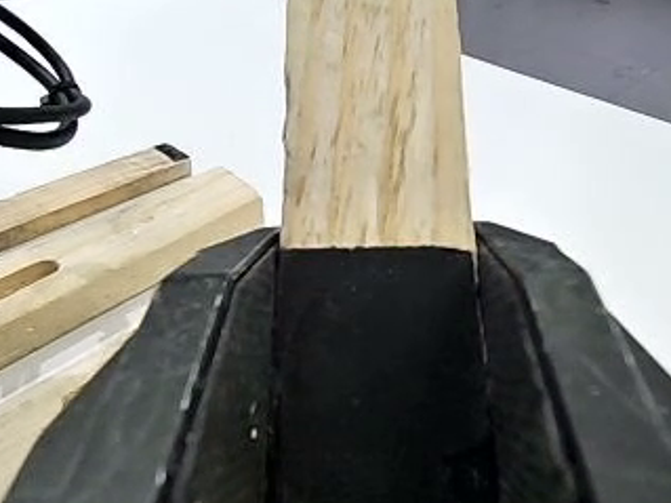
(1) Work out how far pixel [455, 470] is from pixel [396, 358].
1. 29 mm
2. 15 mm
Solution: 2. 15 mm
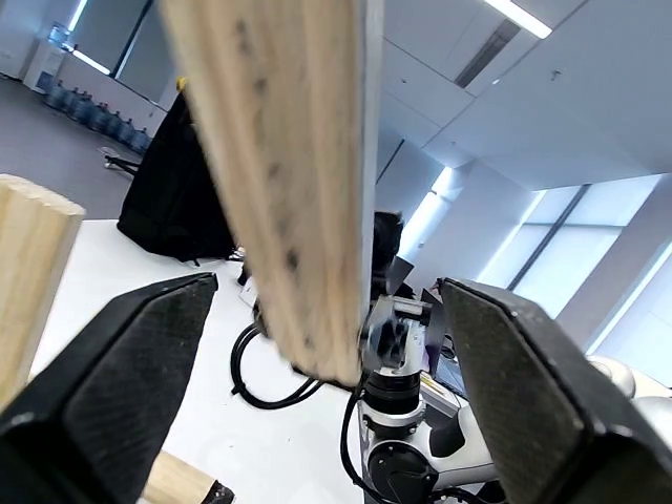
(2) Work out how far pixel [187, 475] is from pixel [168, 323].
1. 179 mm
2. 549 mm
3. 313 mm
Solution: 3. 313 mm
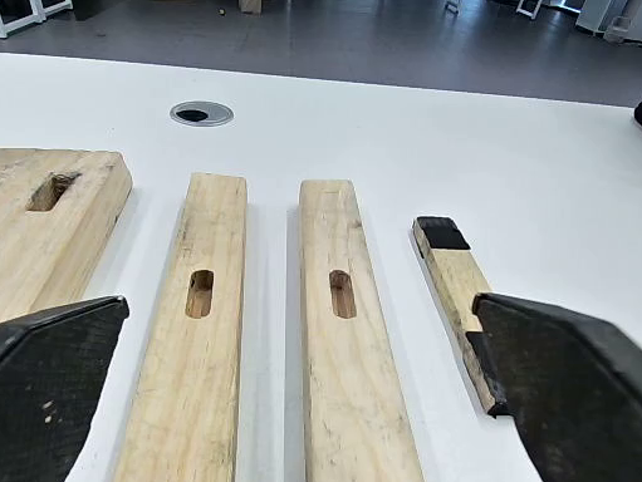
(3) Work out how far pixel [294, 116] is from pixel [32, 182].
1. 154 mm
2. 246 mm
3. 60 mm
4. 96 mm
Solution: 2. 246 mm
